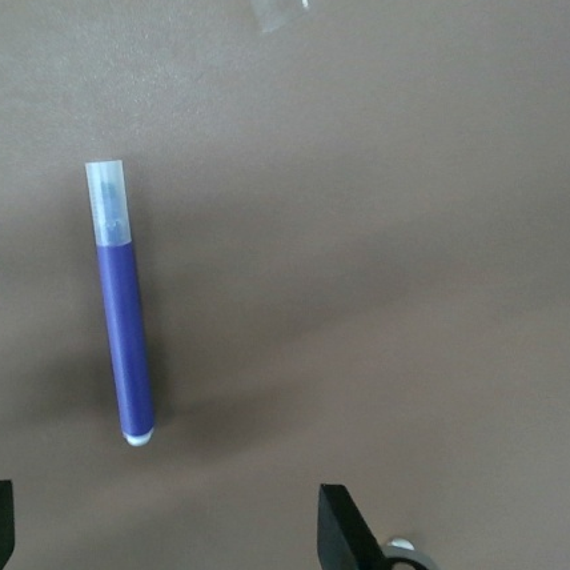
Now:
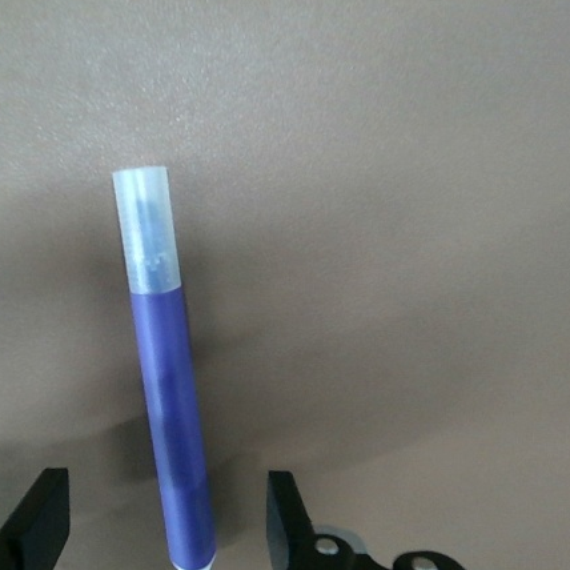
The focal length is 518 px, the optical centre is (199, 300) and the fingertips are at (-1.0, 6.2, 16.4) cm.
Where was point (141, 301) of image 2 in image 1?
[104, 251]
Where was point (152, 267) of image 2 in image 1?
[111, 228]
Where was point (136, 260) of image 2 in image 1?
[100, 223]
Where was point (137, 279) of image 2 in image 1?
[101, 236]
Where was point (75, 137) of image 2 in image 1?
[59, 137]
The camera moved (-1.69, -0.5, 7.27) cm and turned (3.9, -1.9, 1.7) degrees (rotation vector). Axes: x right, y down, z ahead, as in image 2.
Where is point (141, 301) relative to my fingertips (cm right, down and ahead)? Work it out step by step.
Match in image 1: (104, 251)
Lens distortion: small
Corrected for the turn = (104, 251) rotated by (-3.9, 1.9, -1.7) degrees = (121, 289)
Shift in x = 121 - 141 = -20 px
Pixels from centre = 121 - 199 = -78 px
Depth = (focal length * move right - pixels from centre * move ahead) / shift = (518 * (-1.69) - (-78) * 7.27) / (-20) = (-875.42 - (-567.06)) / (-20) = -308.36 / (-20) = 15.4 cm
Right of the camera = (x - centre x) * depth / focal length = (141 - 199) * 15.4 / 518 = -1.7 cm
Down from the camera = (y - centre y) * depth / focal length = (301 - 300) * 15.4 / 518 = 0.0 cm
From the fingertips = (right, down, depth) - fingertips = (-1.7, 0.0, 15.4) - (-1.0, 6.2, 16.4) = (-0.7, -6.2, -1.0) cm
Between the fingers? no
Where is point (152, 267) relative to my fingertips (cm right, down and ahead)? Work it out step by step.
Match in image 1: (111, 228)
Lens distortion: small
Corrected for the turn = (111, 228) rotated by (-3.9, 1.9, -1.7) degrees = (128, 266)
Shift in x = 128 - 152 = -24 px
Pixels from centre = 128 - 199 = -71 px
Depth = (focal length * move right - pixels from centre * move ahead) / shift = (518 * (-1.69) - (-71) * 7.27) / (-24) = (-875.42 - (-516.17)) / (-24) = -359.25 / (-24) = 15.0 cm
Right of the camera = (x - centre x) * depth / focal length = (152 - 199) * 15.0 / 518 = -1.4 cm
Down from the camera = (y - centre y) * depth / focal length = (267 - 300) * 15.0 / 518 = -1.0 cm
From the fingertips = (right, down, depth) - fingertips = (-1.4, -1.0, 15.0) - (-1.0, 6.2, 16.4) = (-0.4, -7.2, -1.4) cm
Between the fingers? no
